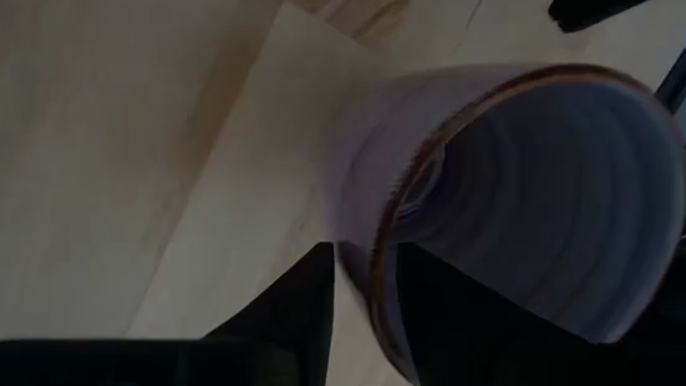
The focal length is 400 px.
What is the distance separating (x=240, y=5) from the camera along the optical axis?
162 millimetres

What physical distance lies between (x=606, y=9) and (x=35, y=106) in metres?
0.19

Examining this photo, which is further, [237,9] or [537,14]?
[537,14]

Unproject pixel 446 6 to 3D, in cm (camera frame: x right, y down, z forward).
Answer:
(4.9, -8.9, 19.4)

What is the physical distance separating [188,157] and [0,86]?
0.230 ft

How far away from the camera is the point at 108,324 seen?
0.18 m

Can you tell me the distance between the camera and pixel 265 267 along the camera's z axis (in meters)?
0.20

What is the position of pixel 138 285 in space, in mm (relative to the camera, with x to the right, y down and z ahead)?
(-94, 43, 182)

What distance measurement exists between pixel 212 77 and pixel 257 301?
124 mm

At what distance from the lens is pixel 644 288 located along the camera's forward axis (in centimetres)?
11.2

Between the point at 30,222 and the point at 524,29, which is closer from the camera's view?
the point at 30,222

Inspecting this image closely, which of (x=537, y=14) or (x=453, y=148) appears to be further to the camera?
(x=537, y=14)

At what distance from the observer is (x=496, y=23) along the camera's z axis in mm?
205

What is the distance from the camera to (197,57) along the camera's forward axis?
16.2cm

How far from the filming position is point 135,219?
0.17 meters

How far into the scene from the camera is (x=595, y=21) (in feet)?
0.39

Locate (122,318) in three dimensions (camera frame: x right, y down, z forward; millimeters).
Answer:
(-103, 58, 183)

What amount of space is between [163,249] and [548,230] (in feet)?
0.51

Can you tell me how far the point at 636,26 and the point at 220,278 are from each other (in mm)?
252

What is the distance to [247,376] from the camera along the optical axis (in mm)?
35

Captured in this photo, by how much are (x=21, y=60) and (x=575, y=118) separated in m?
0.19
